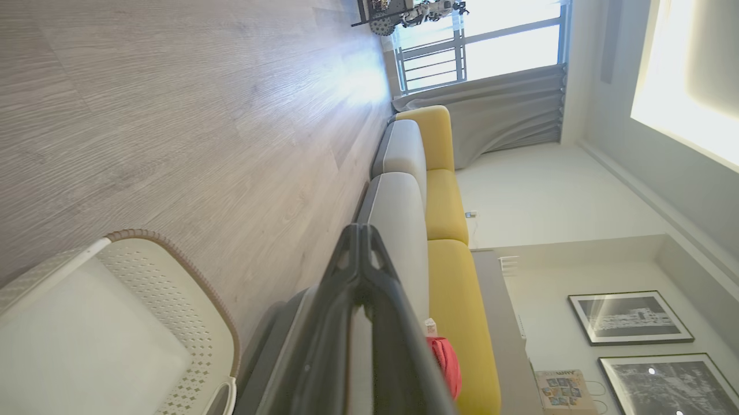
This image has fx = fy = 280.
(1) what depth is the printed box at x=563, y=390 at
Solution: 1.50 m
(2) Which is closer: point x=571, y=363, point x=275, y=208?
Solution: Point x=275, y=208
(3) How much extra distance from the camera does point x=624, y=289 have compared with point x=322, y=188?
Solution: 0.87 m
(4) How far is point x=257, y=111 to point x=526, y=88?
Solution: 3.60 m
